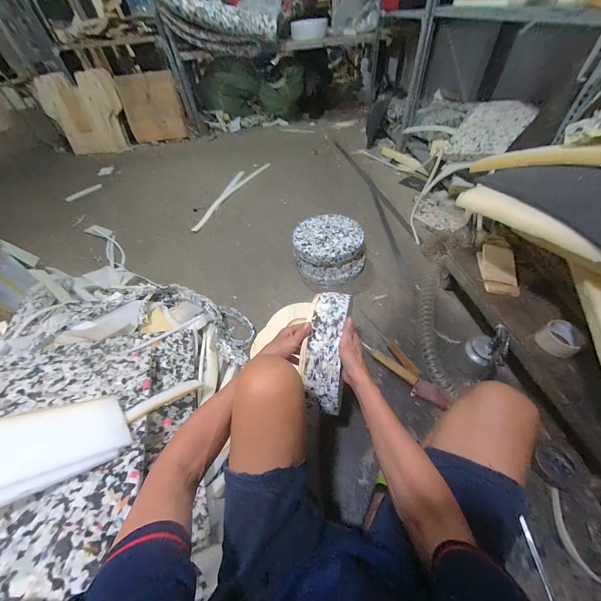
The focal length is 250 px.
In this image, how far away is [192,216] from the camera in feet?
5.349

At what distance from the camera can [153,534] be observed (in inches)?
9.80

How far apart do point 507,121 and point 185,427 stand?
1.820 meters

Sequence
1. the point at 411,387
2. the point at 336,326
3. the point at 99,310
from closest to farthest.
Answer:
the point at 336,326 → the point at 411,387 → the point at 99,310

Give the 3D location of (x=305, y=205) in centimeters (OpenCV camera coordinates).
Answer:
(3.2, -61.3, 163.4)

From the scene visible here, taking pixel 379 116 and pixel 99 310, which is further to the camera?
pixel 379 116

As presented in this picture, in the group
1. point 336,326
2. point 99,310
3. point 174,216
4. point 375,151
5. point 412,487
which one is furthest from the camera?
point 375,151

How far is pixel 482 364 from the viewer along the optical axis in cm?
75.6

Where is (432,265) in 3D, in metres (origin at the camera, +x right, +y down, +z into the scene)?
(0.595, -0.156, 1.139)

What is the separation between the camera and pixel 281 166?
6.800 feet

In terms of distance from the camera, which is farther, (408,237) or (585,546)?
(408,237)

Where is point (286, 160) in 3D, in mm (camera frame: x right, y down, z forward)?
(-121, -1204, 2165)

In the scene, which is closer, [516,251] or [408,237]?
[516,251]

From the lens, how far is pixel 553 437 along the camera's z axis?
2.288 feet

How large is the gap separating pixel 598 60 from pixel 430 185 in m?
0.778

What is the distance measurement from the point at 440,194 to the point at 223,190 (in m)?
1.466

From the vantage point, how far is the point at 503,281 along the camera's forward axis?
32.03 inches

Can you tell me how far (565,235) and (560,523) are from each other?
2.198 ft

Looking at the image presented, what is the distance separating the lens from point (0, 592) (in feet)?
1.137

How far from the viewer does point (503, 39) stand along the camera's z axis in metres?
1.501

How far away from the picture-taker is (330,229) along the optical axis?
1176mm

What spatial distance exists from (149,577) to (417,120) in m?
2.496

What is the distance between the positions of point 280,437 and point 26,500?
47.3cm
